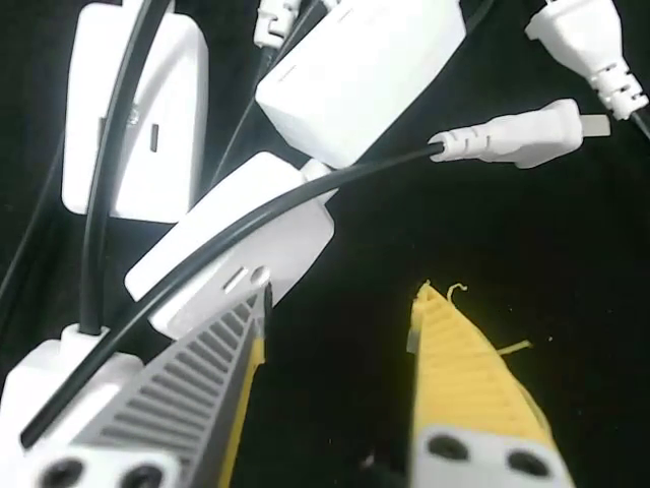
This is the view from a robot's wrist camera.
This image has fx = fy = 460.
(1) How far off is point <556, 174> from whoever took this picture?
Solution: Around 14.6 cm
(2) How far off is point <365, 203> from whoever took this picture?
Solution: Around 14.2 cm
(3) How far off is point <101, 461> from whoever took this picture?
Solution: Around 7.0 cm
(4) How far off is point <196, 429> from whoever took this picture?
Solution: Around 8.3 cm
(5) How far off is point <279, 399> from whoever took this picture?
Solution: Around 14.4 cm
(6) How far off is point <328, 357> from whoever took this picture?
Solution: Around 14.4 cm
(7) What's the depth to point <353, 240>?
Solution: Around 14.2 cm
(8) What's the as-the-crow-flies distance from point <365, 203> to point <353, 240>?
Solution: Around 1.2 cm
